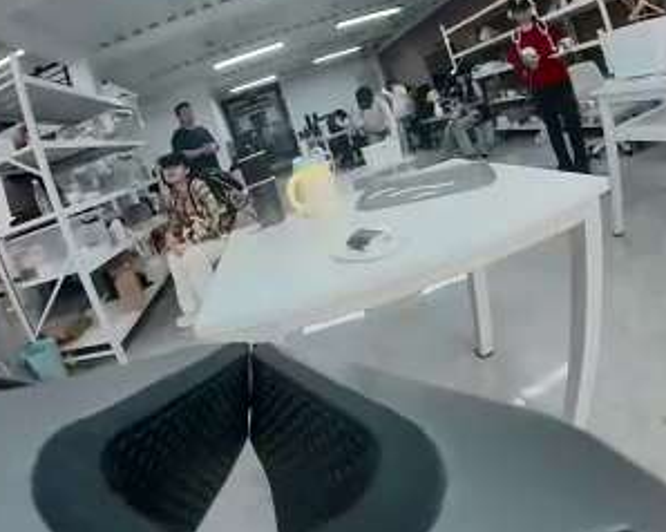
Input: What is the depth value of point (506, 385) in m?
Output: 1.20
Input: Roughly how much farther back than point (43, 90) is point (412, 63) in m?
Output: 3.61
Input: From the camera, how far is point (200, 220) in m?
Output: 2.08
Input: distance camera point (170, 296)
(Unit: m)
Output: 2.74
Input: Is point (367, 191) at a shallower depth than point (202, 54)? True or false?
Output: True
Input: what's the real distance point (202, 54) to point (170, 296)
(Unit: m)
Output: 3.60
